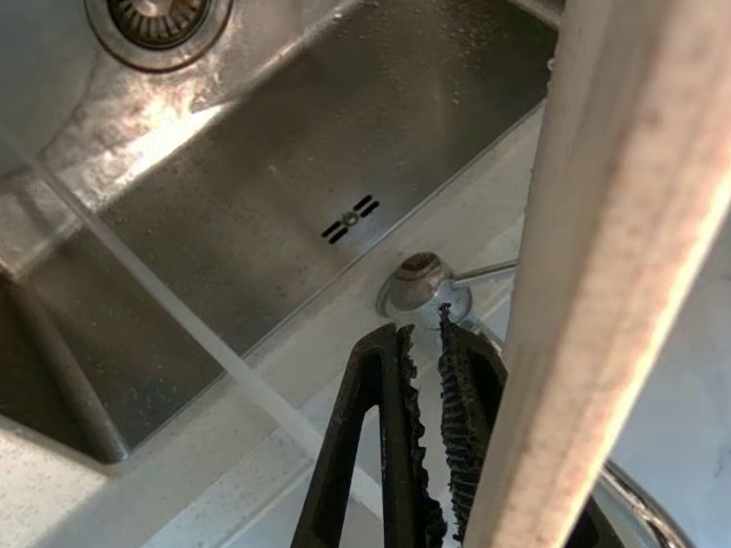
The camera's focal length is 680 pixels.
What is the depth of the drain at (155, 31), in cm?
52.8
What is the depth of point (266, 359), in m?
0.50
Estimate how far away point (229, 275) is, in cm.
52.8
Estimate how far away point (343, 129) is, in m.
0.55
